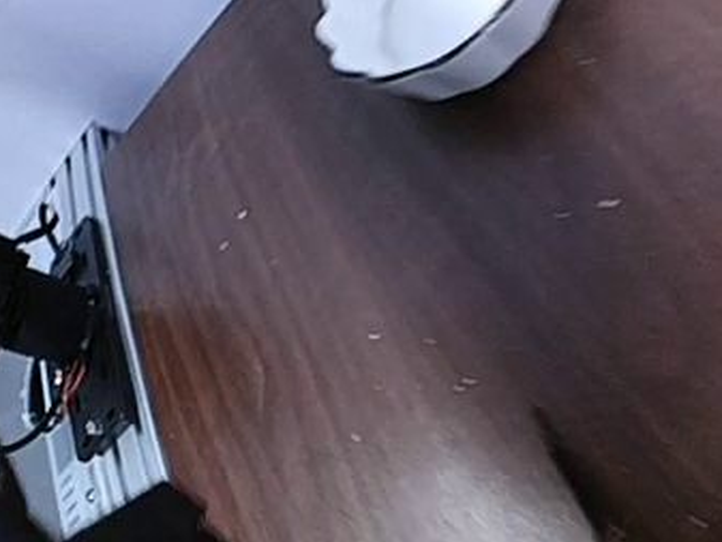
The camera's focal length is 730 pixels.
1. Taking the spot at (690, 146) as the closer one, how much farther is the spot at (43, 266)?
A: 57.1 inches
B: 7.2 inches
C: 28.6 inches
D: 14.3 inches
D: 14.3 inches
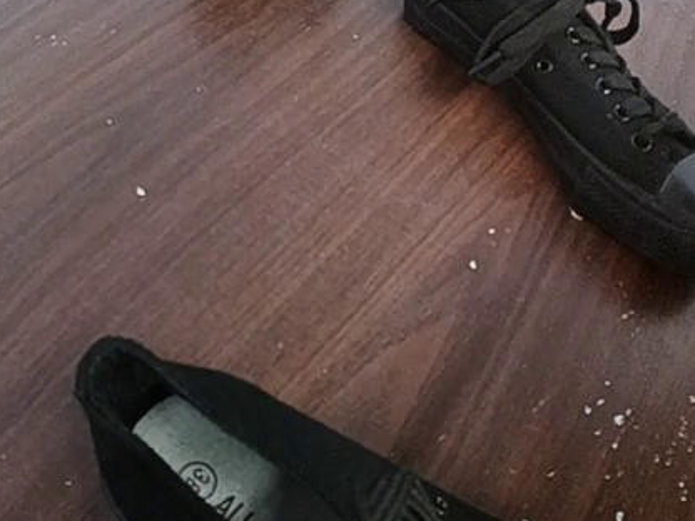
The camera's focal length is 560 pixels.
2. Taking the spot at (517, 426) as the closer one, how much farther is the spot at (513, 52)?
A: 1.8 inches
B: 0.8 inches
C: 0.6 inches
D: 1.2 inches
A: 1.8 inches
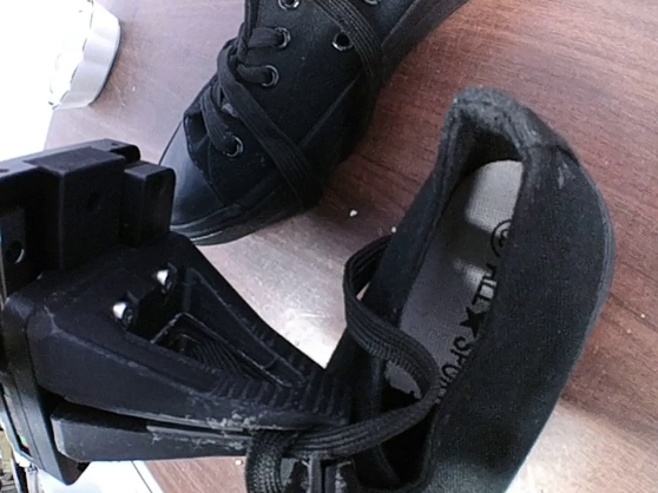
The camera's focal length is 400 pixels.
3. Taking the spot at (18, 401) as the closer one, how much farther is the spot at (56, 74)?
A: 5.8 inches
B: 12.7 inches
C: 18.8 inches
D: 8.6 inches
B: 12.7 inches
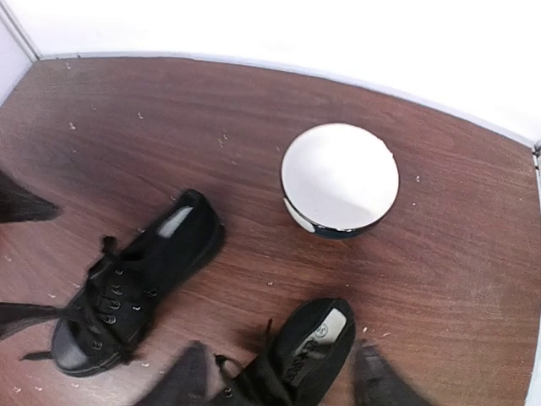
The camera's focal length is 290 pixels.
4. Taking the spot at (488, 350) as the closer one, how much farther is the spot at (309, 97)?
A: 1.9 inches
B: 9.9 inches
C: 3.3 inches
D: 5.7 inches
D: 5.7 inches
